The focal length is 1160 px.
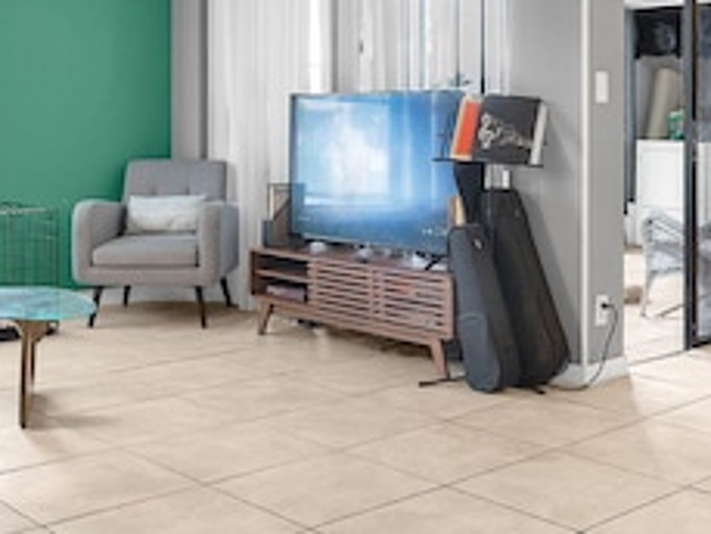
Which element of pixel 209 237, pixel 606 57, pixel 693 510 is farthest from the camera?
pixel 209 237

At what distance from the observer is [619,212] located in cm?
500

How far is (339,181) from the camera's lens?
5.81m

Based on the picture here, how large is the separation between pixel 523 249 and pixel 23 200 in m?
3.18

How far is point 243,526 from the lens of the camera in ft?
10.8

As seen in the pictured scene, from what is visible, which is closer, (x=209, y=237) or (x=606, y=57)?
(x=606, y=57)

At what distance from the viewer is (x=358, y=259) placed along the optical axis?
18.4ft

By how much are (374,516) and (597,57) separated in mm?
2362

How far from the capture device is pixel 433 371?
5192 mm

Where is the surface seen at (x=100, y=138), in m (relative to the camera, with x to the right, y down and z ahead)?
(-1.52, -0.78, 6.97)

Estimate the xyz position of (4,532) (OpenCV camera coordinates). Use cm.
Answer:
(-95, 71, 328)

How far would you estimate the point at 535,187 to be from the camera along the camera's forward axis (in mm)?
4996

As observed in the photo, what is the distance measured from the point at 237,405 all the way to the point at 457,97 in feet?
5.63

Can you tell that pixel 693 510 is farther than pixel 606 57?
No

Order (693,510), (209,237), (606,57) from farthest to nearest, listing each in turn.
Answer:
(209,237), (606,57), (693,510)

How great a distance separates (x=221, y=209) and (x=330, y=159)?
83 centimetres

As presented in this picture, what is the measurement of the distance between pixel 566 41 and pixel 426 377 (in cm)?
157

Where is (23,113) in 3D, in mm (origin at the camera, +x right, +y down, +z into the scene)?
(-1878, -883, 6617)

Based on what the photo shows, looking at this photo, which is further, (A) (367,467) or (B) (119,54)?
(B) (119,54)

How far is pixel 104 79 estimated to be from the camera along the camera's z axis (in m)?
6.94

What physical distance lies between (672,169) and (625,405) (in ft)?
16.8

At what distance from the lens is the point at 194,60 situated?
710 centimetres

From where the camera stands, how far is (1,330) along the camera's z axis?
20.4 ft
